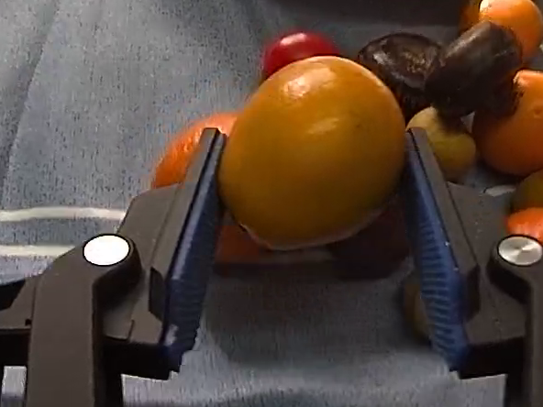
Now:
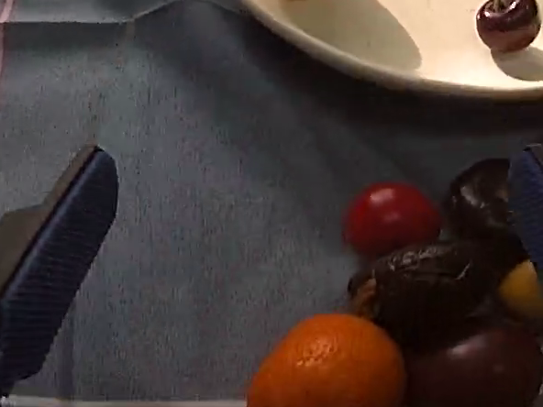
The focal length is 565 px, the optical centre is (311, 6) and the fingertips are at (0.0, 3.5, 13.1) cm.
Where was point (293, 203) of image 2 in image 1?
[220, 57]
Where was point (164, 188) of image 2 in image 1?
[109, 44]
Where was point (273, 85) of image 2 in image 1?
out of view
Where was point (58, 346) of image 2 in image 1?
out of view
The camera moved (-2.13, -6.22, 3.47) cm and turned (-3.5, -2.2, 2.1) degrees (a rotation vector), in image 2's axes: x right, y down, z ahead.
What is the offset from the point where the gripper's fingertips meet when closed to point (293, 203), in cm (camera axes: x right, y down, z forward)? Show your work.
Match in image 1: (220, 57)
Lens distortion: small
With the camera's turn undone = (220, 57) rotated by (3.5, 2.2, -2.1) degrees = (244, 25)
Parallax in y = 25 − 203 = -178 px
Pixels from centre = 25 − 6 = 19 px
Depth = (focal length × move down − pixels from centre × move ahead) ÷ parallax = (565 × (-6.22) − 19 × 3.47) ÷ (-178) = (-3514.3 − 65.93) ÷ (-178) = -3580.23 ÷ (-178) = 20.1 cm
Right of the camera ≈ -0.6 cm
Down from the camera ≈ 7.3 cm
From the fingertips = (right, down, depth) − fingertips = (-0.6, 7.3, 20.1) − (0.0, 3.5, 13.1) = (-0.6, 3.8, 7.0) cm
Would the fingertips close on that exact spot? no
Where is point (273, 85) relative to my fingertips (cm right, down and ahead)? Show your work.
Match in image 1: out of view, so can't triangulate
Estimated depth ≈ 22.7 cm
Right of the camera = (x − centre x) × depth ÷ focal length = (273 − 311) × 22.7 ÷ 565 = -1.5 cm
Down from the camera = (y − centre y) × depth ÷ focal length = (85 − 6) × 22.7 ÷ 565 = 3.2 cm
From the fingertips = (right, down, depth) − fingertips = (-1.5, 3.2, 22.7) − (0.0, 3.5, 13.1) = (-1.5, -0.3, 9.6) cm
Would the fingertips close on that exact spot? no
